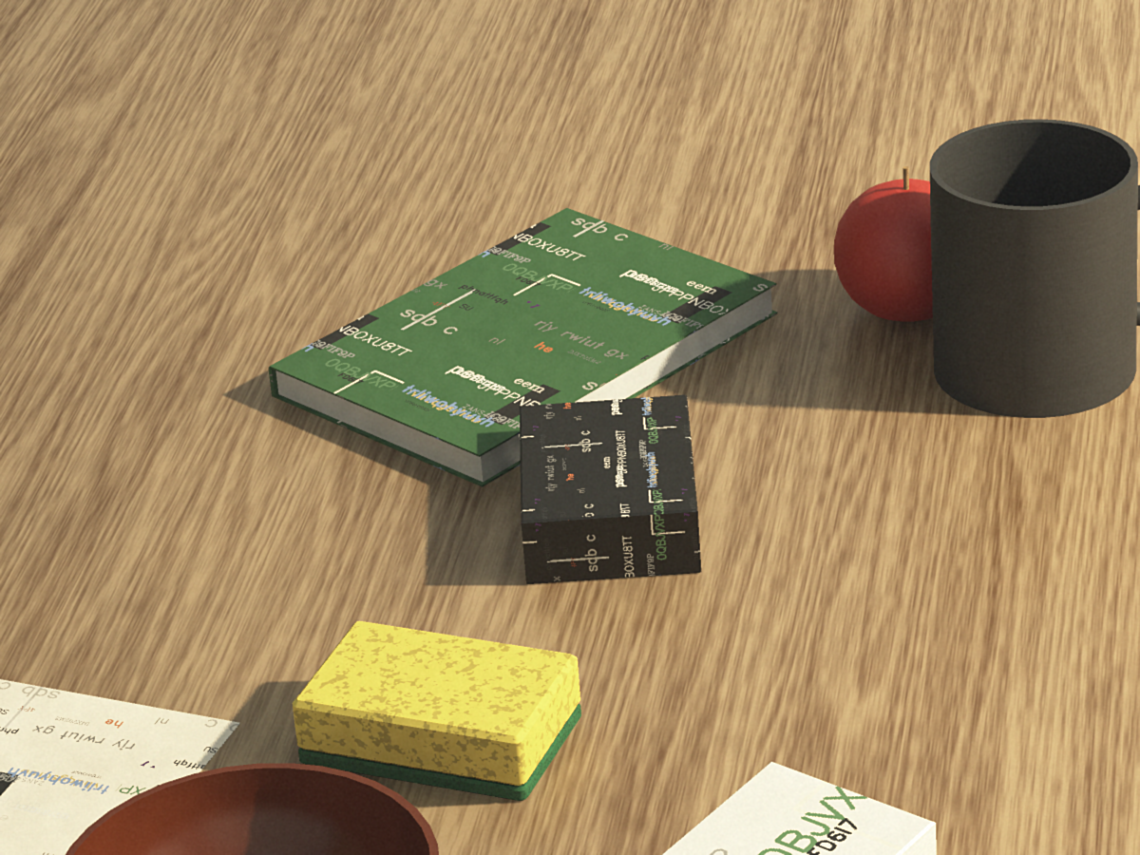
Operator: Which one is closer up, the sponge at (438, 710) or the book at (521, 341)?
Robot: the sponge
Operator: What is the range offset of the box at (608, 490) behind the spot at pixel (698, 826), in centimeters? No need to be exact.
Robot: approx. 28 cm
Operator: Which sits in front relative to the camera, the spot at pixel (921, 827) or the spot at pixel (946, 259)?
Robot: the spot at pixel (921, 827)
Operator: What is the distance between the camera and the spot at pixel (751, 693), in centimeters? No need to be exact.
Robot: approx. 140 cm
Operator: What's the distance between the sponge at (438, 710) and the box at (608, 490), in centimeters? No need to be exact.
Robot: approx. 16 cm
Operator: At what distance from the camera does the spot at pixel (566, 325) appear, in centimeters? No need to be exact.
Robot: approx. 163 cm
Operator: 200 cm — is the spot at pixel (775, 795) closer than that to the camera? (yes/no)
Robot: yes
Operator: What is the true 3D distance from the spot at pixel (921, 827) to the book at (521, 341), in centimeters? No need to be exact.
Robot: approx. 48 cm
